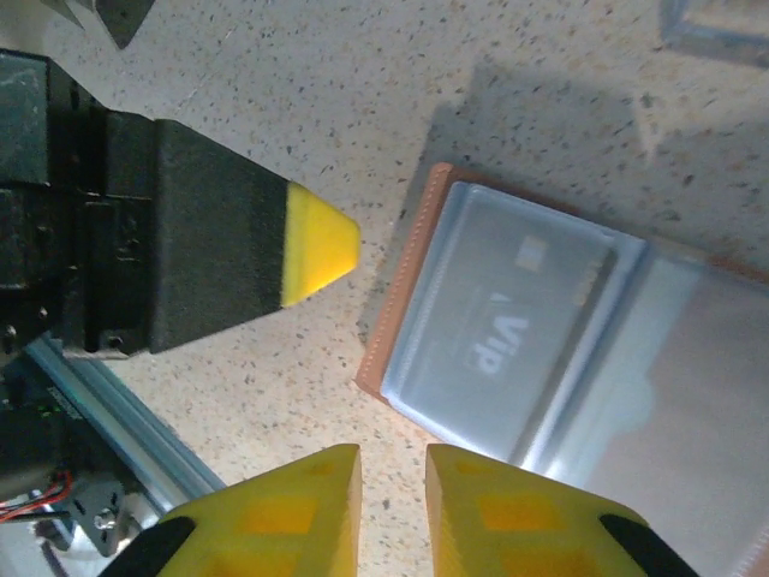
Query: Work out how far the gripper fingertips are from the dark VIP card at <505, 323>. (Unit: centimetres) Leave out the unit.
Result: 8.9
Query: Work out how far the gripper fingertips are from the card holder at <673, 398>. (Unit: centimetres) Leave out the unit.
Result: 9.8
